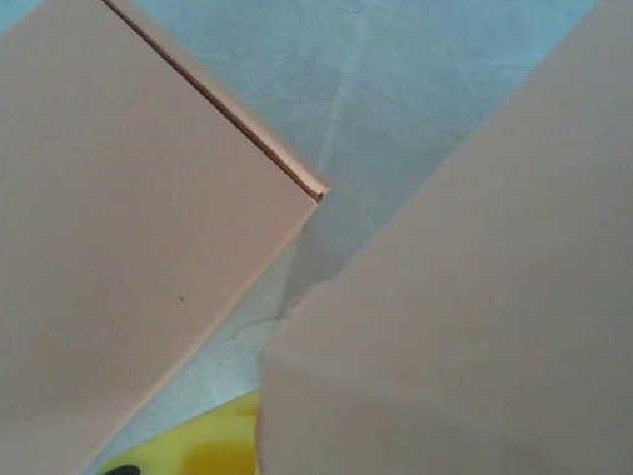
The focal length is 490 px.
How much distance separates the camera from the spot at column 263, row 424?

7.4 cm

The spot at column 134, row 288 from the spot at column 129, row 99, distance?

5.6 cm

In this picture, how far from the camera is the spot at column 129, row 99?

14.1 cm

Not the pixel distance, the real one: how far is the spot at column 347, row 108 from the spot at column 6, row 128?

12.7 cm

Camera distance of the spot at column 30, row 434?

12.3 cm

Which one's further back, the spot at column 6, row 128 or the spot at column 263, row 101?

The spot at column 263, row 101

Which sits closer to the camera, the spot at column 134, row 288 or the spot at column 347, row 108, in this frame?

The spot at column 134, row 288

